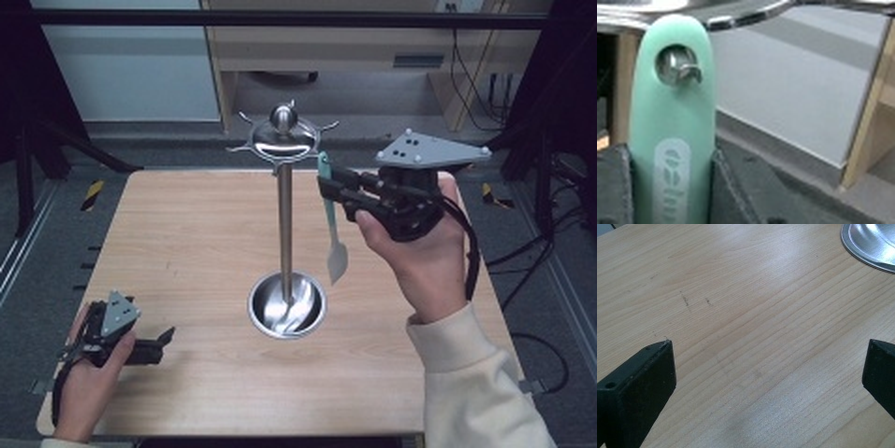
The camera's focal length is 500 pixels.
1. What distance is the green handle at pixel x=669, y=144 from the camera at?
3.8 inches
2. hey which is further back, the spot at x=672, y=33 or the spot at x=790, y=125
the spot at x=790, y=125
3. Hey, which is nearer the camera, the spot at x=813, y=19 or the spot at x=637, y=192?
the spot at x=637, y=192
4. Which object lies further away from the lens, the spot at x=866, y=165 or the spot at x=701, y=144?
the spot at x=866, y=165
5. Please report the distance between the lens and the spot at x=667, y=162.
3.8 inches
